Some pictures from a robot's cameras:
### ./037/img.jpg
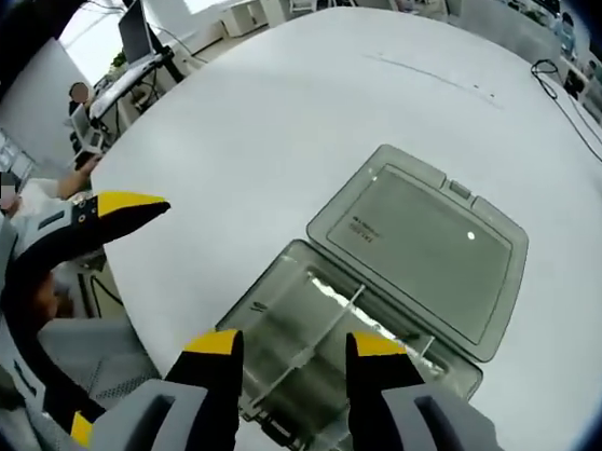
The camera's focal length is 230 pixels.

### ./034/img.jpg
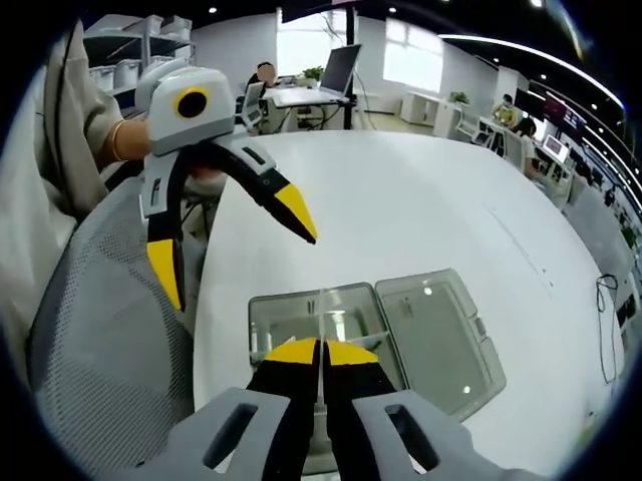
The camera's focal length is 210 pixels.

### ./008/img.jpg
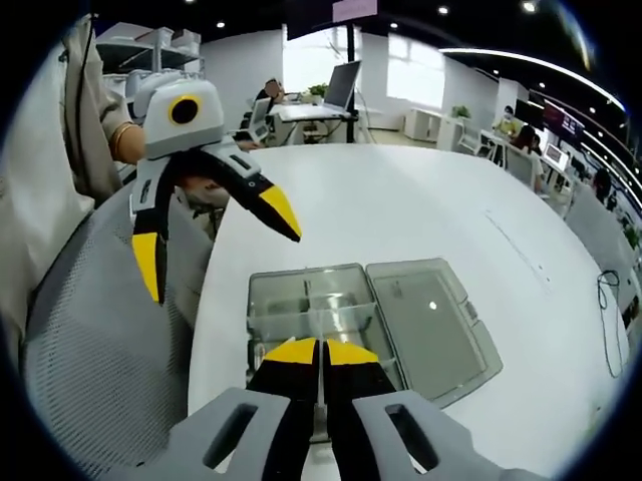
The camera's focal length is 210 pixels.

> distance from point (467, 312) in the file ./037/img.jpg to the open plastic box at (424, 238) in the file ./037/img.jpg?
~6.4 centimetres
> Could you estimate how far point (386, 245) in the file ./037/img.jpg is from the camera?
~15.4 centimetres
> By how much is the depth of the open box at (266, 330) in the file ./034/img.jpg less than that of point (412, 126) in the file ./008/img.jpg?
357.3 centimetres
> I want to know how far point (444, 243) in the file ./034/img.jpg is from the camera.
~29.7 centimetres
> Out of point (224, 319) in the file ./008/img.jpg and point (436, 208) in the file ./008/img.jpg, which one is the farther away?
point (436, 208) in the file ./008/img.jpg
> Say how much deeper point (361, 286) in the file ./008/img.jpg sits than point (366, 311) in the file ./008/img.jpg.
~3.8 centimetres
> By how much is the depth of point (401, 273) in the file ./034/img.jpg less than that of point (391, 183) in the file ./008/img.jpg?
21.5 centimetres
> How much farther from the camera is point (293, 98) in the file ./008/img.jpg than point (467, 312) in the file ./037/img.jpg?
280.5 centimetres
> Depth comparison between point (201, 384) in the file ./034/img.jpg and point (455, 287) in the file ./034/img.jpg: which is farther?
point (455, 287) in the file ./034/img.jpg
